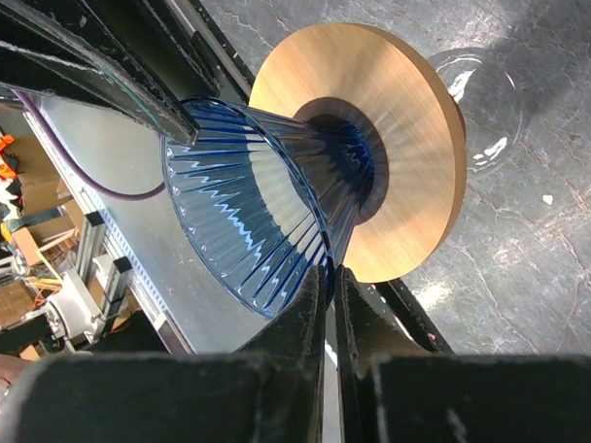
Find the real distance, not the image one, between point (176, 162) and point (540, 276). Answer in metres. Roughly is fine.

0.26

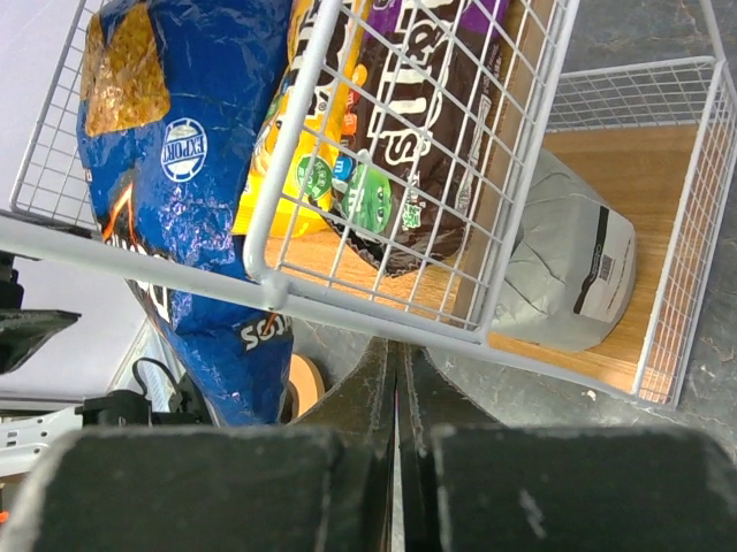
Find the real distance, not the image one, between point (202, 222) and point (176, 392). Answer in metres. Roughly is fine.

0.63

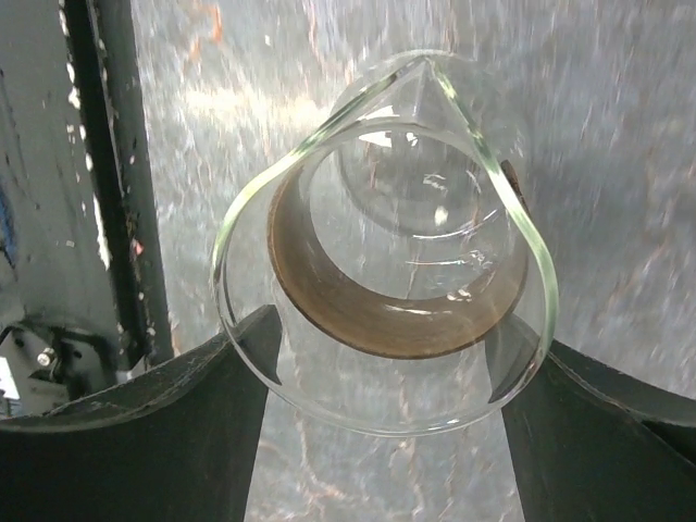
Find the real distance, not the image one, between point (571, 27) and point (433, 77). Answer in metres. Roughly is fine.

0.06

